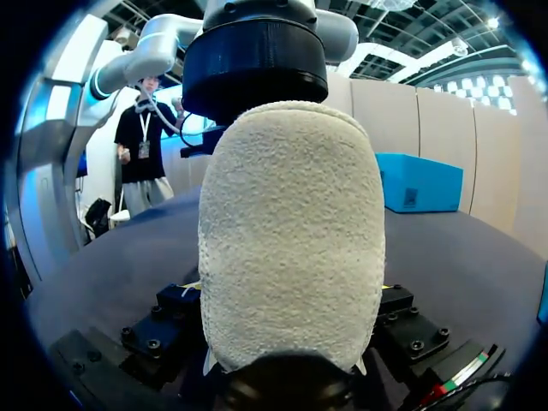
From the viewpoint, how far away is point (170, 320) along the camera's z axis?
0.178 ft

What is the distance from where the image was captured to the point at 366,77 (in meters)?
3.987

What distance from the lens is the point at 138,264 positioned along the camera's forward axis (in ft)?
0.542

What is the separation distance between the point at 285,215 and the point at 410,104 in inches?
89.03

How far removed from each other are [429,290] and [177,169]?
2.270 m

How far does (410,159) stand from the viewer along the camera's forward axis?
1.099 feet

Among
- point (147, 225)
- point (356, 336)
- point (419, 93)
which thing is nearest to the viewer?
point (356, 336)

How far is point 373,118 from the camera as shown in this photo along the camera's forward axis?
161.0cm

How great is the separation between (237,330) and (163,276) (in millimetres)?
164

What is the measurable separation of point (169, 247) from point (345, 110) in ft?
6.520

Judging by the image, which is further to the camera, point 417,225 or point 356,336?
point 417,225

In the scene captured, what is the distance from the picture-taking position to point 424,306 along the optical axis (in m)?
0.112

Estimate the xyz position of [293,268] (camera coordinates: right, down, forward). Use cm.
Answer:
(0.2, 1.5, 4.6)

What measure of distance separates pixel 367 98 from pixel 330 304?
85.24 inches

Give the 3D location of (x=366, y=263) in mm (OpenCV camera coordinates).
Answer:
(25, 16, 50)

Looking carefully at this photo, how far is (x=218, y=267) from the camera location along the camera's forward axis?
0.165 feet

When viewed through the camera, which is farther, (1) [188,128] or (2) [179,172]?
(2) [179,172]

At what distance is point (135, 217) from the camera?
0.322m

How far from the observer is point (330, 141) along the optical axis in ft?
0.171

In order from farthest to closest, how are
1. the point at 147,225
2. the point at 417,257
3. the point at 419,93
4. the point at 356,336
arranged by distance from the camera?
1. the point at 419,93
2. the point at 147,225
3. the point at 417,257
4. the point at 356,336

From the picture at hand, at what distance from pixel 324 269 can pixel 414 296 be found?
15.4cm

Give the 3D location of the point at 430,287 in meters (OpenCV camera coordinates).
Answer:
(0.154, 0.082, 0.133)

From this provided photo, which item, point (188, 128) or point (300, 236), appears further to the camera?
point (188, 128)
